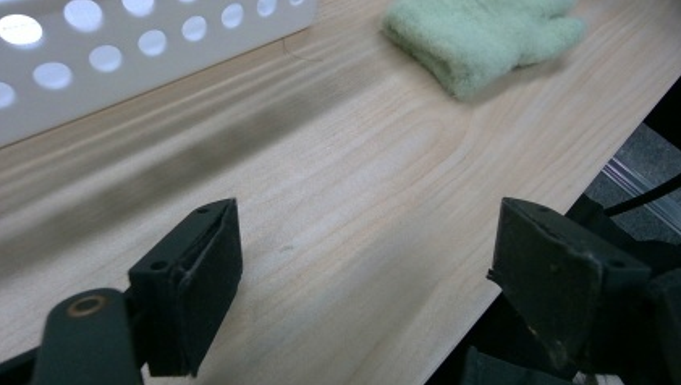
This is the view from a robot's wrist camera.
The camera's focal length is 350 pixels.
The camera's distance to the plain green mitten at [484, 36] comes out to 160 millimetres.
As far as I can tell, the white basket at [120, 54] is 109 millimetres from the camera.
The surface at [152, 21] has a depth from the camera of 108 millimetres.
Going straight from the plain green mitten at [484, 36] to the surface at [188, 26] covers 126 millimetres.
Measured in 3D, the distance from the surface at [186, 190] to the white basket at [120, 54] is 47 millimetres.
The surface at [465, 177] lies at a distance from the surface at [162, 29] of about 120 millimetres.
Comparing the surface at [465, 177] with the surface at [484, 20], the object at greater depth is the surface at [484, 20].
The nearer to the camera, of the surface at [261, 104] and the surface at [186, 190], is the surface at [186, 190].
